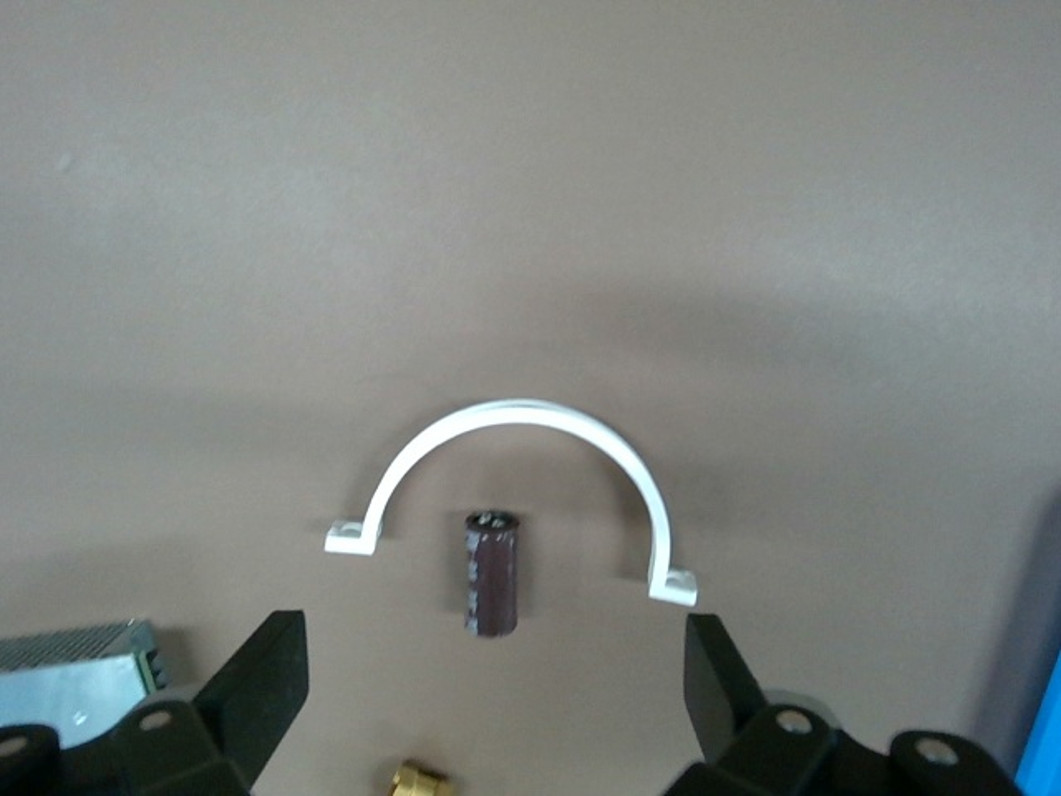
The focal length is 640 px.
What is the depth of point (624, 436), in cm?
34.6
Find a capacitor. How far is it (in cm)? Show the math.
Pixel: (493, 572)
Opposite edges: (492, 511), (492, 637)
Size in the image = 637 - 511 = 126 px
True size ≈ 6.7 cm
Distance from the camera = focal length · true size / size in the image = 640 · 6.7 / 126 = 34.0 cm
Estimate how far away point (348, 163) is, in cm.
31.3
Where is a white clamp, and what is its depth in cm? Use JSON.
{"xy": [506, 415], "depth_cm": 31.8}
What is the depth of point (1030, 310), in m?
0.34
